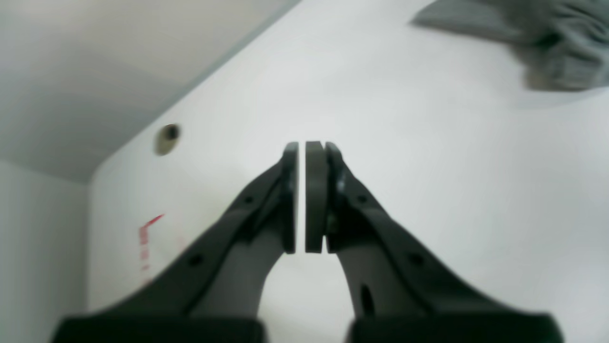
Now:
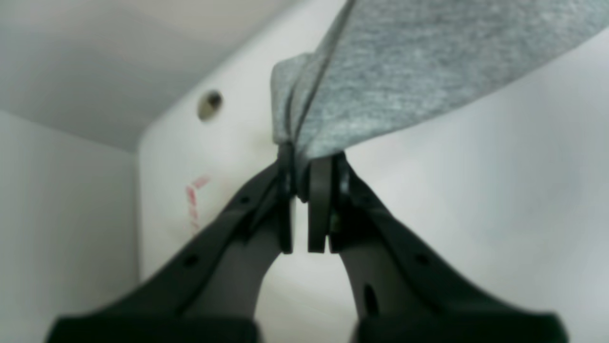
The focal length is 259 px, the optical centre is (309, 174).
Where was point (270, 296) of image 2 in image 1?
hidden
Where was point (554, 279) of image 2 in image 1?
hidden
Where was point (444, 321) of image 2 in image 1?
on the gripper
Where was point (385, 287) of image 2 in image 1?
on the gripper
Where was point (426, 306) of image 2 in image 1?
on the gripper
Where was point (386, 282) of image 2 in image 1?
on the gripper
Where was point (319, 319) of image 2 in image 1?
out of view
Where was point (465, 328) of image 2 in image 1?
on the gripper
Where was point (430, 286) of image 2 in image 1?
on the gripper
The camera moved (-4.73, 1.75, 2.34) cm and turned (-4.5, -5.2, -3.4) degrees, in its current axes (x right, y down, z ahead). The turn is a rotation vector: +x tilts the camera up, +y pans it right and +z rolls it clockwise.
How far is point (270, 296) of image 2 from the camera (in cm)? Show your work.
Match in image 1: hidden, so can't triangulate
Depth by eye: about 32.1 cm
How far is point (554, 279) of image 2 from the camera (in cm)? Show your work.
Match in image 1: hidden, so can't triangulate
Depth by eye: about 20.1 cm
